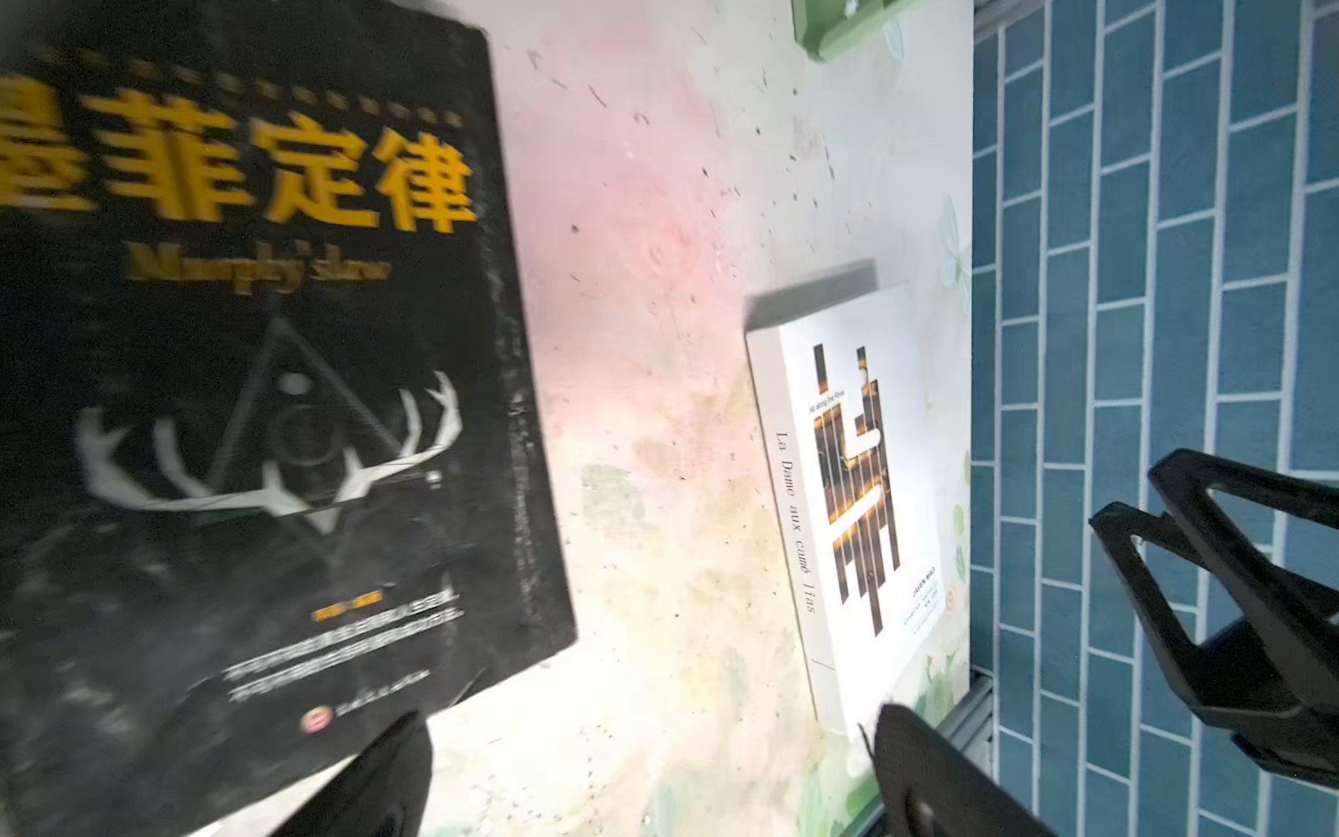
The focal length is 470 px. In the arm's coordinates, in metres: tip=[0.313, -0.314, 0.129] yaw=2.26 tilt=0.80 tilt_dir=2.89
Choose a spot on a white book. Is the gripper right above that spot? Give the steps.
White book: pixel (855, 508)
Spot straight below the gripper: (469, 603)
Offset right in the image ≈ 0.267 m
Offset up in the image ≈ 0.009 m
Image right, in the arm's axes = (cos(yaw), sin(yaw)) = (cos(2.26), sin(2.26)) = (-0.636, 0.772)
Image up, in the arm's axes = (-sin(yaw), cos(yaw)) = (-0.772, -0.636)
Move = offset right × image right + offset up × image up = 0.267 × (-0.636, 0.772) + 0.009 × (-0.772, -0.636) = (-0.177, 0.200) m
Target = tip + move = (0.313, -0.314) + (-0.177, 0.200) = (0.136, -0.114) m
Length of the move = √((-0.177)² + 0.200²) = 0.267 m
Lined up (within 0.02 m)? 0.267 ≥ 0.02, so no
